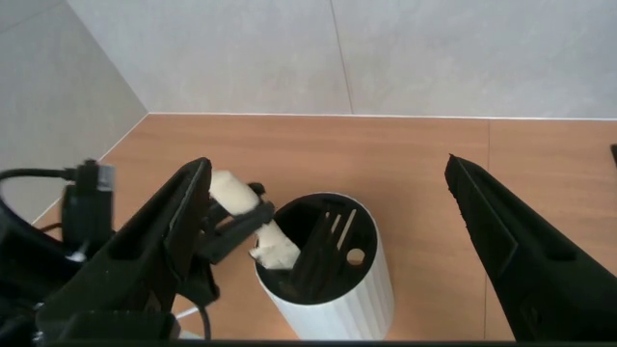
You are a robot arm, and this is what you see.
Input: What's the as-the-crow-flies distance from the point at [55, 205] to the point at [509, 63], in cm?
Output: 112.6
Input: The point at [158, 120] or the point at [392, 287], farther from camera?
Output: point at [158, 120]
Input: depth from camera for the point at [470, 288]
In cm, please.
Output: 47.0
Input: What's the range from the camera to the point at [55, 205], in cm?
Output: 84.3
